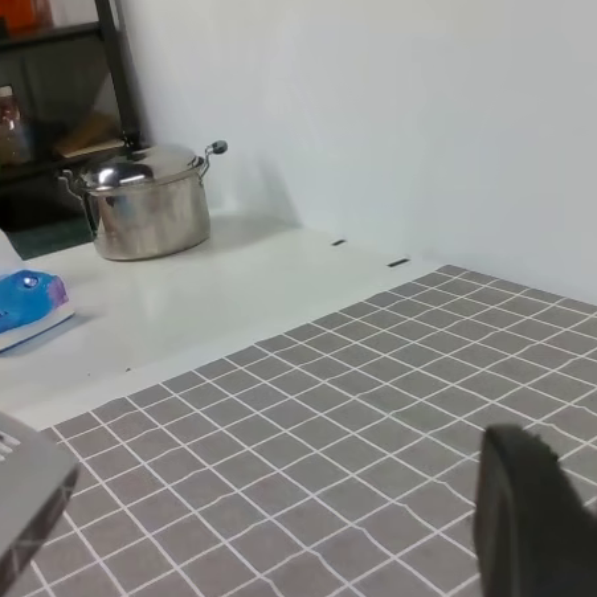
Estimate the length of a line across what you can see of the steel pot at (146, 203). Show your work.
Real size ≈ 19.8 cm
Edge pixels: (140, 149), (166, 254)
Apparent size = sqrt((166 - 140)^2 + (254 - 149)^2) = 108 px
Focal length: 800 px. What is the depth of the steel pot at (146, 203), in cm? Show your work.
Distance = focal length * real size / apparent size = 800 * 19.8 / 108 = 146.7 cm
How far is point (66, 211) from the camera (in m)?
1.972
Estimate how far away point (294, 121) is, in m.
1.320
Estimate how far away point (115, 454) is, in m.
0.729
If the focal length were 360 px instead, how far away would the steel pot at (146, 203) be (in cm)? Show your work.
Distance = focal length * real size / apparent size = 360 * 19.8 / 108 = 66.0 cm
